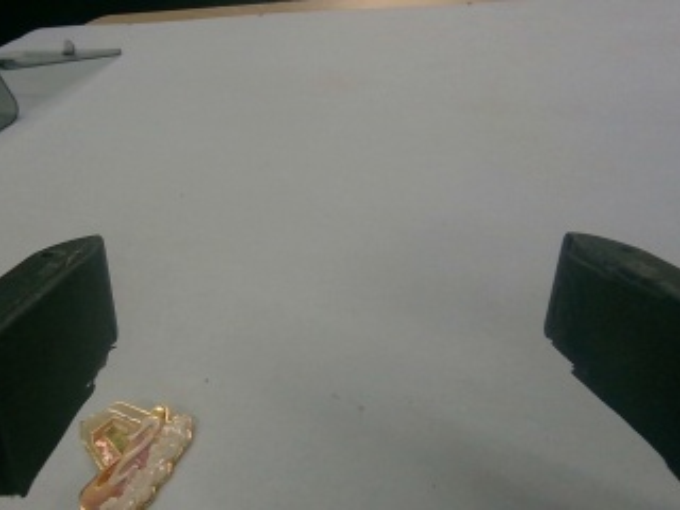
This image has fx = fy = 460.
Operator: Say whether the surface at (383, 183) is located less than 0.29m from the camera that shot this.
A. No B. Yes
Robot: B.
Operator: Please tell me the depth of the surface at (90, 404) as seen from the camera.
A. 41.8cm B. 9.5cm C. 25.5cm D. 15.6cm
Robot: D.
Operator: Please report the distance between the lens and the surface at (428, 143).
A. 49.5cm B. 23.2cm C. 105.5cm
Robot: B.
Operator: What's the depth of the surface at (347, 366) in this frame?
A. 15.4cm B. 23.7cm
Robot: A.
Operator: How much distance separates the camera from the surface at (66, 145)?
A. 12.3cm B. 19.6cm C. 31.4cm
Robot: C.
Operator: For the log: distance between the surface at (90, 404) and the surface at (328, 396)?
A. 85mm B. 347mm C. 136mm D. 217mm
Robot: A.
